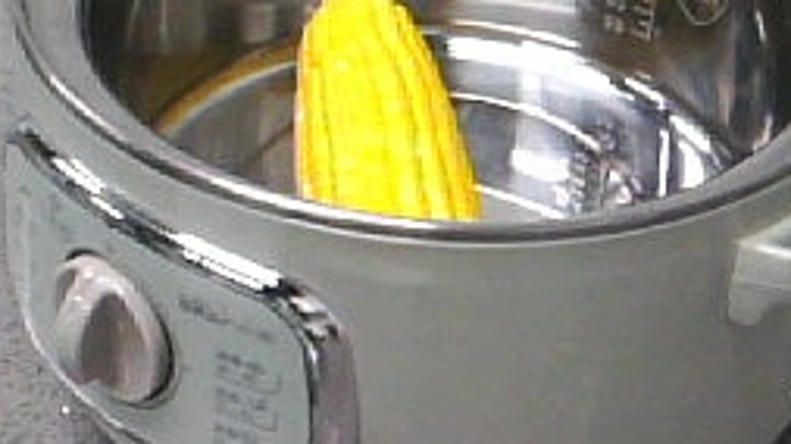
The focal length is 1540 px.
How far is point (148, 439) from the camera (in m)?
0.392
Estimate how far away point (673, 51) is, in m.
0.495
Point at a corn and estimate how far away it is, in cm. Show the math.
Position in the image: (382, 145)
Endpoints: (298, 95), (448, 95)
Size in pixels = 448 - 298 = 150 px
True size: about 4.4 cm
Depth = focal length * true size / size in pixels = 1540 * 4.4 / 150 = 45.2 cm
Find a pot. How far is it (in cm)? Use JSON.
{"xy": [651, 17], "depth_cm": 50.0}
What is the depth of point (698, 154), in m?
0.479
